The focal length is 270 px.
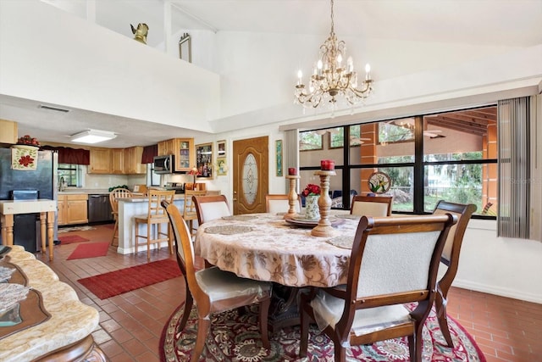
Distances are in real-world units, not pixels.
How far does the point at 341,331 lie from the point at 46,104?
4.04 metres

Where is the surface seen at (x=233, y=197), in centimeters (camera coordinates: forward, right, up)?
(516, -73, -33)

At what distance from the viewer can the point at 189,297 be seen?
188 cm

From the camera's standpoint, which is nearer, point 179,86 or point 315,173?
point 315,173

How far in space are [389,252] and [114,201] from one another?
187 inches

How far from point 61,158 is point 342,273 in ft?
25.9

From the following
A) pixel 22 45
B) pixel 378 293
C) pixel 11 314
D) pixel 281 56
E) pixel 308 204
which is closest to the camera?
pixel 11 314

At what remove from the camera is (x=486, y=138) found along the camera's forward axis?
2896 millimetres

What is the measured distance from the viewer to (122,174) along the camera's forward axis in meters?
7.96

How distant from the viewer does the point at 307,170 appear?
438cm

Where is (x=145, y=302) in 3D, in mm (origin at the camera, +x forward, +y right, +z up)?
(2463, -1165, -1122)

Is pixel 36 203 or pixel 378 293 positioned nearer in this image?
pixel 378 293

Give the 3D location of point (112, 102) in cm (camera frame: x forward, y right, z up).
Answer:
(375, -224, 111)

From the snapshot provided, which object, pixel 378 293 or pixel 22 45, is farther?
pixel 22 45

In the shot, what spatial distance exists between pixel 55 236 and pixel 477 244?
632 centimetres

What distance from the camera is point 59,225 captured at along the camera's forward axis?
6328 mm

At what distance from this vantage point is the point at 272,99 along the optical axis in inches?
177

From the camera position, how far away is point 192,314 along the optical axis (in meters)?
2.25

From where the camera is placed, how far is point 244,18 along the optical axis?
407 centimetres

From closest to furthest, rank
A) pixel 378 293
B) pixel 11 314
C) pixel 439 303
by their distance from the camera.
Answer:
pixel 11 314 → pixel 378 293 → pixel 439 303

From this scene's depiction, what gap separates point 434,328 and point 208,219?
2.10 meters

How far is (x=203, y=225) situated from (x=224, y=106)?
3599 millimetres

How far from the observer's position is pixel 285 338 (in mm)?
1885
